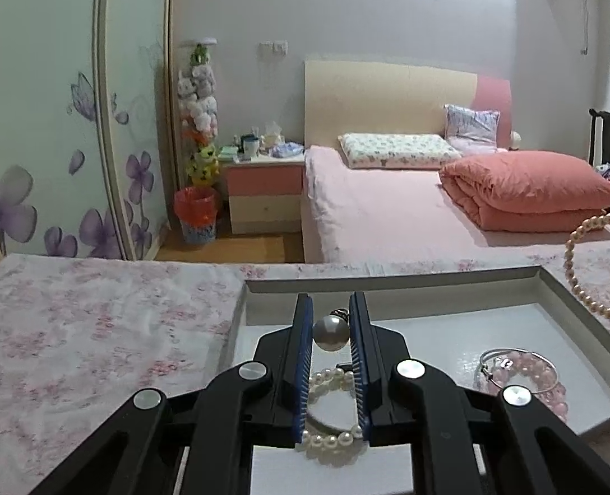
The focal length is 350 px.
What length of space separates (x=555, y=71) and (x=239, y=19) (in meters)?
2.398

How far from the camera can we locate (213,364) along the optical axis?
0.268 meters

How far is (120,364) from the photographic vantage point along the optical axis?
25.7 cm

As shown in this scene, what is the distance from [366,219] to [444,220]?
0.301m

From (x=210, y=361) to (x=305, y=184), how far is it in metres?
1.619

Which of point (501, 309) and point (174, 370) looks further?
point (501, 309)

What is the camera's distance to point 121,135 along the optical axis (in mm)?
1398

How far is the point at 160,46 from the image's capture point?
169.7 centimetres

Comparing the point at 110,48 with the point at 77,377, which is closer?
the point at 77,377

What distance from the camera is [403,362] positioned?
7.9 cm

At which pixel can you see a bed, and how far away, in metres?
[416,212], 1.294 metres

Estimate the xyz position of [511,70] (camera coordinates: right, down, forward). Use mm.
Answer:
(1480, -1259, 1934)

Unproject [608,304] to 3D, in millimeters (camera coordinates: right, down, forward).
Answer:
(360, 81, 293)

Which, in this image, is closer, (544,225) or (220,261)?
(544,225)

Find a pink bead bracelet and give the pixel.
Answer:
[537, 377]

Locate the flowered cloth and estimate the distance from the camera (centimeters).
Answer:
[52,358], 24.8 centimeters

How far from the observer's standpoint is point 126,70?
1.341m

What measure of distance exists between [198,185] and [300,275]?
1827 millimetres

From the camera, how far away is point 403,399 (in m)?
0.073

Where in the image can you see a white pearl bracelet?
(329,439)

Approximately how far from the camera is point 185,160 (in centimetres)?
207.7

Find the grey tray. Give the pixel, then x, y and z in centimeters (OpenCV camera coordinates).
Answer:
[607,346], at (26.8, 9.9, 21.3)

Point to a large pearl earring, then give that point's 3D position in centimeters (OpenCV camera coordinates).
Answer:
(331, 332), at (0.9, 3.2, 12.6)
